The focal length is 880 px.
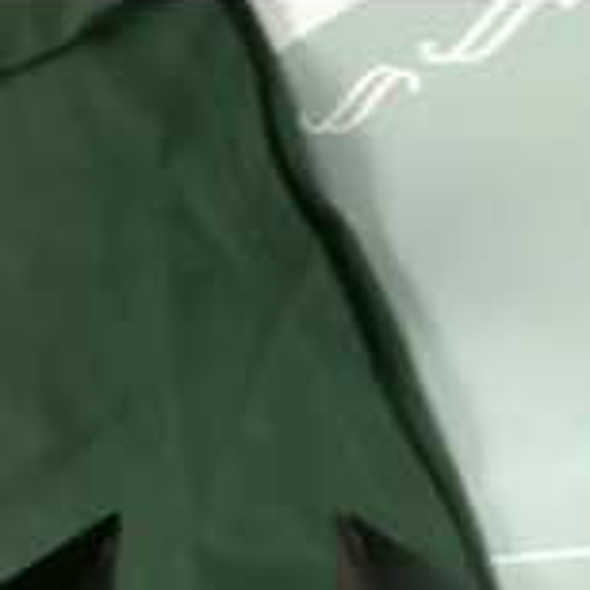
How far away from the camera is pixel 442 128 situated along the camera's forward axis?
7.92 inches

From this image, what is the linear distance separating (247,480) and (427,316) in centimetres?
7.7

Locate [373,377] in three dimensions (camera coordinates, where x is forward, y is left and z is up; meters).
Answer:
(0.229, -0.020, -0.021)

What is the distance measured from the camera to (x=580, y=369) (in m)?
0.199

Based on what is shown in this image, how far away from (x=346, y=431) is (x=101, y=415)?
0.087 metres

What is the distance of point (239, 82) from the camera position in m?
0.227

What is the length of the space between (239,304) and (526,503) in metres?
0.091

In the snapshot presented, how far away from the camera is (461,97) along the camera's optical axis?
0.197 metres

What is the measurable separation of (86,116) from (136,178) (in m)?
0.023

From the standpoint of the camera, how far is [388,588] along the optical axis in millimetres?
152

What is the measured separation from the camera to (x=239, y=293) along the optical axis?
24.3 centimetres

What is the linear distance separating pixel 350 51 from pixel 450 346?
73mm

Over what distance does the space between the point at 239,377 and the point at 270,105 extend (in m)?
0.075

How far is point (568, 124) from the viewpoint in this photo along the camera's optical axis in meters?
0.186

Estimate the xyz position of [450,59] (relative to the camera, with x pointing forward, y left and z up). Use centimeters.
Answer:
(19.6, -3.3, 5.0)

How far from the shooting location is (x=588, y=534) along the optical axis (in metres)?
0.209

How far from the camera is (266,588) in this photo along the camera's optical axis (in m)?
0.259

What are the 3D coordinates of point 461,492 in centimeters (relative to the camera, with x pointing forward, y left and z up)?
(22.5, -4.3, -5.0)
